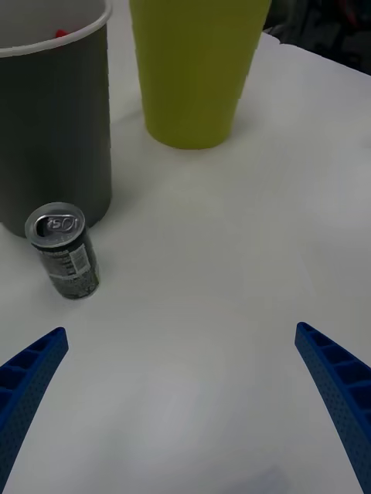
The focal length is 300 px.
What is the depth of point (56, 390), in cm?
29.0
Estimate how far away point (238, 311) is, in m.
0.350
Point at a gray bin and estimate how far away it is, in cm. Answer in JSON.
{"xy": [54, 131], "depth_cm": 27.0}
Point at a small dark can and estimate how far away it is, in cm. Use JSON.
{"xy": [62, 250], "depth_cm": 27.0}
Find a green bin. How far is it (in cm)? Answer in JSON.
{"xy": [197, 69], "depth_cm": 40.3}
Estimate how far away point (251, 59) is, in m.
0.439
